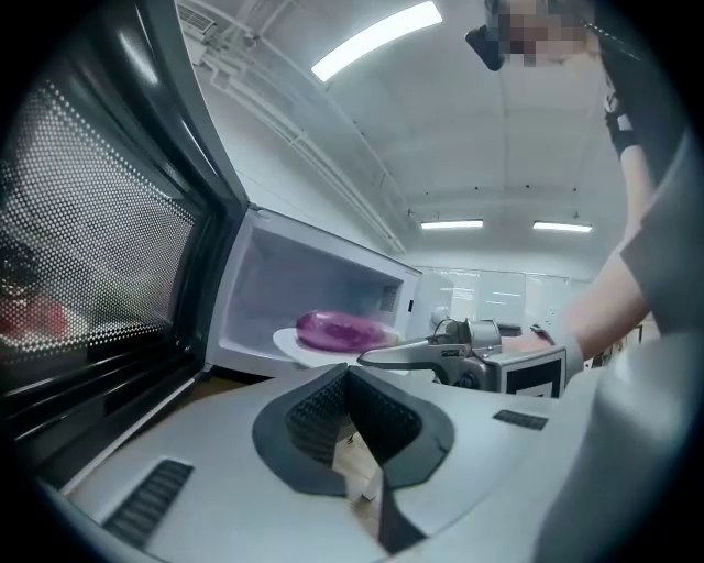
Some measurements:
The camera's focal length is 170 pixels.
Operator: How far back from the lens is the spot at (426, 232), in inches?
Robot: 172.2 in
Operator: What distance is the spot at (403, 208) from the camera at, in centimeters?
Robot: 368.0 cm
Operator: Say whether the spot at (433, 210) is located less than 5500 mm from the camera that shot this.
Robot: yes
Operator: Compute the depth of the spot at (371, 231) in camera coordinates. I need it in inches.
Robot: 153.2 in
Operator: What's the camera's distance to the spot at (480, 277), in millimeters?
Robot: 3317 mm
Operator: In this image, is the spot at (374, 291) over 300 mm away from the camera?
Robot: yes
